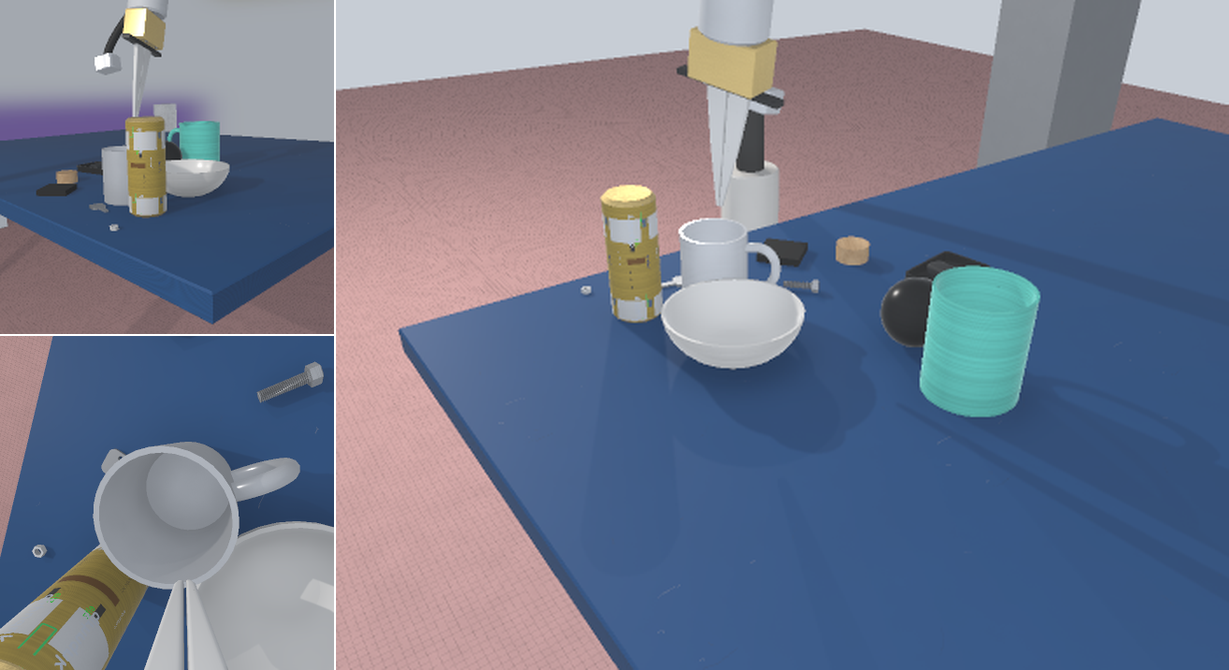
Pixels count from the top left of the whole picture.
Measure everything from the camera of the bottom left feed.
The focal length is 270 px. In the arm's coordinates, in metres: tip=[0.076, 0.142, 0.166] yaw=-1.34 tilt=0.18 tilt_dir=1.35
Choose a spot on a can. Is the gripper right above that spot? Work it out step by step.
Can: at (65, 622)
Spot straight below the gripper: (208, 503)
Gap right in the picture ≈ -0.058 m
Gap up in the picture ≈ -0.032 m
Picture right, in the arm's axes = (cos(yaw), sin(yaw)) = (cos(-1.34), sin(-1.34)) = (0.229, -0.973)
Picture up, in the arm's axes = (-sin(yaw), cos(yaw)) = (0.973, 0.229)
Move = gap right × picture right + gap up × picture up = -0.058 × (0.229, -0.973) + (-0.032) × (0.973, 0.229) = (-0.044, 0.049) m
Goal = tip + move = (0.076, 0.142) + (-0.044, 0.049) = (0.032, 0.191) m
Distance to move = √((-0.044)² + 0.049²) = 0.066 m
Lined up (within 0.02 m)? 0.066 ≥ 0.02, so no
